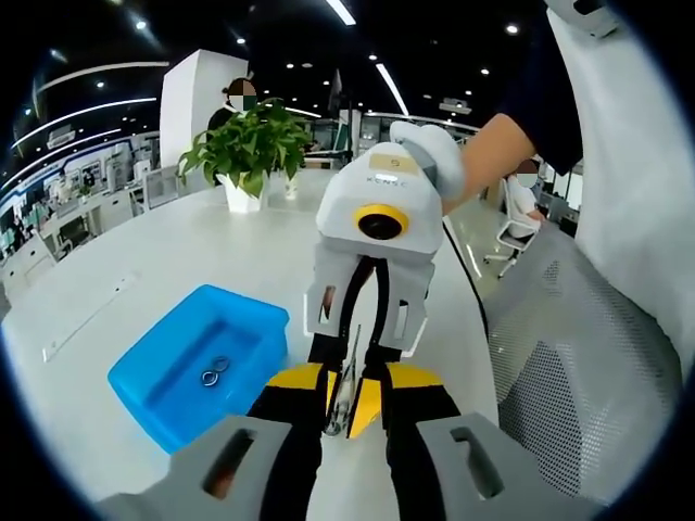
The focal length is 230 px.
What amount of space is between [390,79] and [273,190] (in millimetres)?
4244

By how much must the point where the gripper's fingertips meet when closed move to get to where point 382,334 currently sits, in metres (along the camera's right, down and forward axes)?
(0.016, -0.013, 0.023)

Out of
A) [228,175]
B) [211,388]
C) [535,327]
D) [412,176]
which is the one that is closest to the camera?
[412,176]

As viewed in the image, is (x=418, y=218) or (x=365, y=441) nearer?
(x=418, y=218)

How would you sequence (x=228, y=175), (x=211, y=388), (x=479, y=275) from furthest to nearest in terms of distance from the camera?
(x=479, y=275) → (x=228, y=175) → (x=211, y=388)

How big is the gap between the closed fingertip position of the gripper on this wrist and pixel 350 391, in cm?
9.4

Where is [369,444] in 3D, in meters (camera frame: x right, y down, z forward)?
(0.014, 0.145, 0.141)

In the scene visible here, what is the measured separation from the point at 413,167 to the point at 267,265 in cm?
32.8

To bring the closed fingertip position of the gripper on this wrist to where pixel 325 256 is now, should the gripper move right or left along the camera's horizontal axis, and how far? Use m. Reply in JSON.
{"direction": "left", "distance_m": 0.022}

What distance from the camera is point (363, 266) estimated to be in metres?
0.162

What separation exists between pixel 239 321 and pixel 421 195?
224mm

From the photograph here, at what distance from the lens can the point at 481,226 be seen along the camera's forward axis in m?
3.246

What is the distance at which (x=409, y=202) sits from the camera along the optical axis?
0.339 feet

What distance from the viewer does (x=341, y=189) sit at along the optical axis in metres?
0.105

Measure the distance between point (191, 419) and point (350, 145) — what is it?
2.028m

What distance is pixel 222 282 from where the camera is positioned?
1.046ft

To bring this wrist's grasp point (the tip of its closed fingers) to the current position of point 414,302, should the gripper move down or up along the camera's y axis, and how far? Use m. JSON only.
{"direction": "up", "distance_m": 0.032}

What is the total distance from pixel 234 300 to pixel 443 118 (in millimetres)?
6317

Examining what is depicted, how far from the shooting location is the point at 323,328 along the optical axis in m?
0.143

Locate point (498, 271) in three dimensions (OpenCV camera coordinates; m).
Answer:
(1.462, 0.091, 1.955)

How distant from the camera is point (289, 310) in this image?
0.922ft

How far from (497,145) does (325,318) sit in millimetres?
255

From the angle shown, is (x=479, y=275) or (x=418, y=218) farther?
(x=479, y=275)

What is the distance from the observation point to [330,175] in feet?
4.693

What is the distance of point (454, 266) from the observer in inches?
16.16

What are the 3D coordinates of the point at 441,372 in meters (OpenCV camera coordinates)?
(0.093, 0.114, 0.206)
